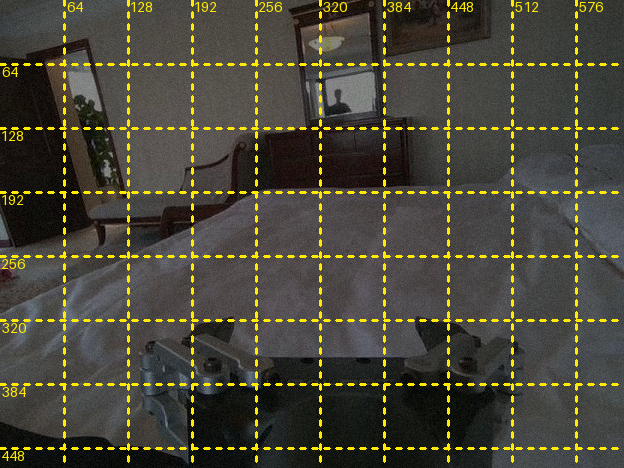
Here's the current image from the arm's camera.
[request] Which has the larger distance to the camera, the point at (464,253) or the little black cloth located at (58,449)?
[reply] It's the point at (464,253).
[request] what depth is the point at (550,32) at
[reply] 278 centimetres.
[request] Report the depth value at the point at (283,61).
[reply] Roughly 346 centimetres.
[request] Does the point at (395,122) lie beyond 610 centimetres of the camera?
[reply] nope
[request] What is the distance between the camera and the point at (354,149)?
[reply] About 301 centimetres from the camera.
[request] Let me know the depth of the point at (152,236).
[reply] 395 centimetres, roughly.
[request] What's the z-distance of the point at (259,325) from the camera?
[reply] Around 56 centimetres.
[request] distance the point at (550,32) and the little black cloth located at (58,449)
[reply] About 359 centimetres apart.
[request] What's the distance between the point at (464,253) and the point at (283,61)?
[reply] Straight line: 326 centimetres.
